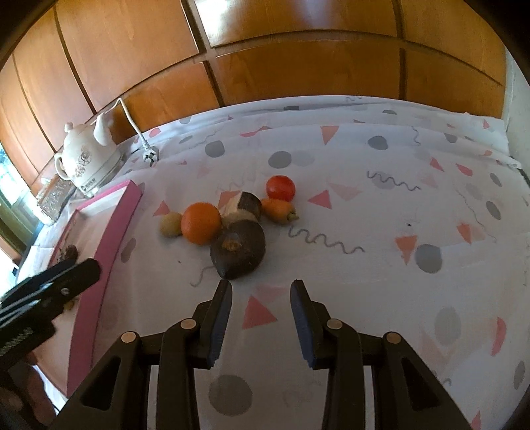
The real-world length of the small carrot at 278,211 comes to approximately 3 cm.
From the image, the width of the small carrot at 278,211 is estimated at 2 cm.
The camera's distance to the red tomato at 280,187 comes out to 19 cm.
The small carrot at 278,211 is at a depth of 18 cm.
